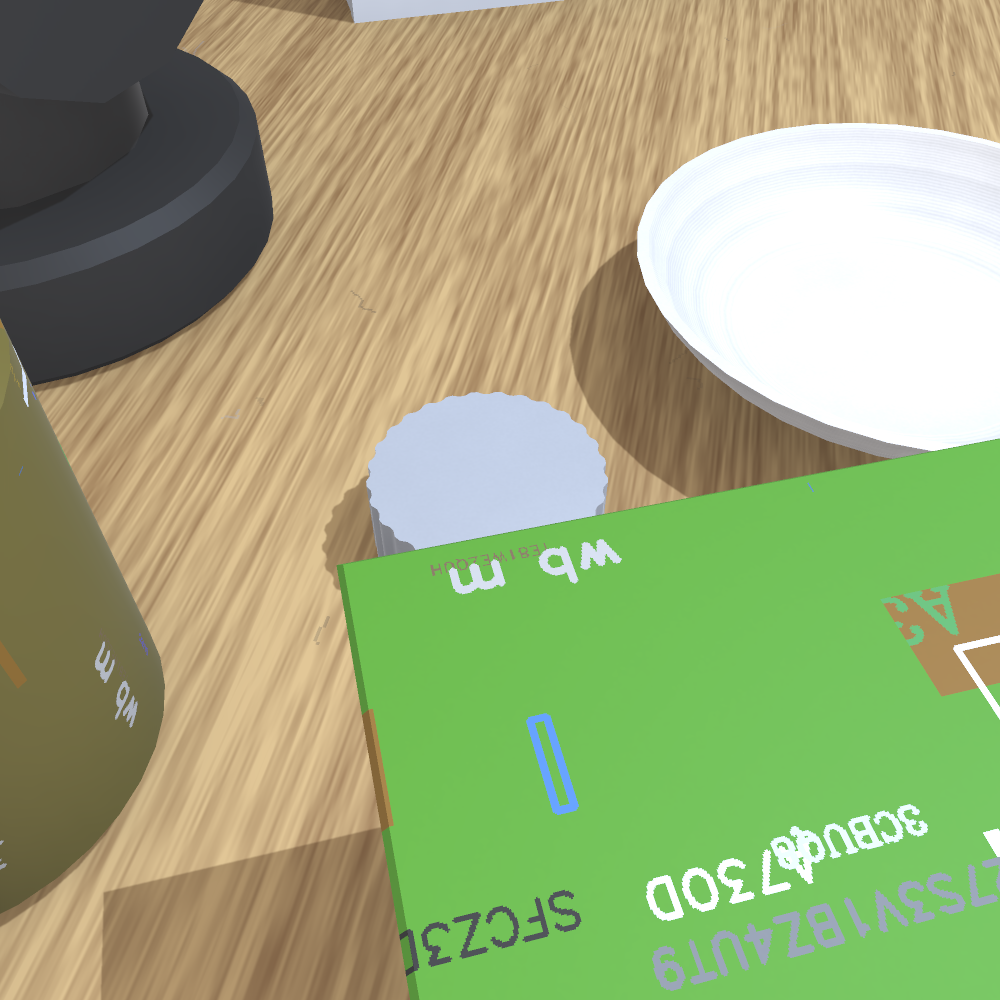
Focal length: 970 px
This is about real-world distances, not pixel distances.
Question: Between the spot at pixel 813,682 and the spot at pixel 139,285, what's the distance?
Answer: around 20.0 centimetres

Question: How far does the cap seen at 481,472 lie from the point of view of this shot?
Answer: around 20.2 centimetres

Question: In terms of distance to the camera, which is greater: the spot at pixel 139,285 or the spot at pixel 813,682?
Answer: the spot at pixel 139,285

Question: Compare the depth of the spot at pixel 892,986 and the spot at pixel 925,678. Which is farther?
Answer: the spot at pixel 925,678

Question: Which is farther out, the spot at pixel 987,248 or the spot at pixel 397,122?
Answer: the spot at pixel 397,122

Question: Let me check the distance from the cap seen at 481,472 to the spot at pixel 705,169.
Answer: around 12.5 centimetres

